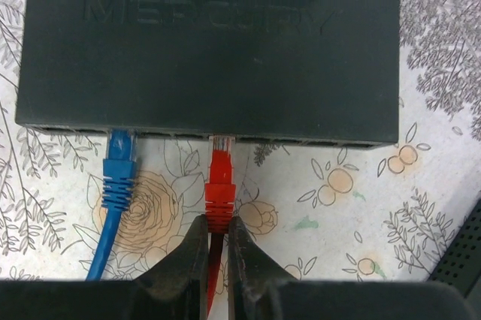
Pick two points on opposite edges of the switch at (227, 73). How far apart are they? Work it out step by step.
Physical size ≈ 15.5 cm
Endpoints: (19, 73), (398, 73)
Size in pixels = 398 - 19 = 379 px
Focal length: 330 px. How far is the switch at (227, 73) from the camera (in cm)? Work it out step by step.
Depth = focal length * physical size / size in pixels = 330 * 15.5 / 379 = 13.5 cm
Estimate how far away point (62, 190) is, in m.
0.15
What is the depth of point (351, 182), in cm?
15.8
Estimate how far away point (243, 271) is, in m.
0.08
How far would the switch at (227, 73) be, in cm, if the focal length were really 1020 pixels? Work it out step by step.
Depth = focal length * physical size / size in pixels = 1020 * 15.5 / 379 = 41.7 cm
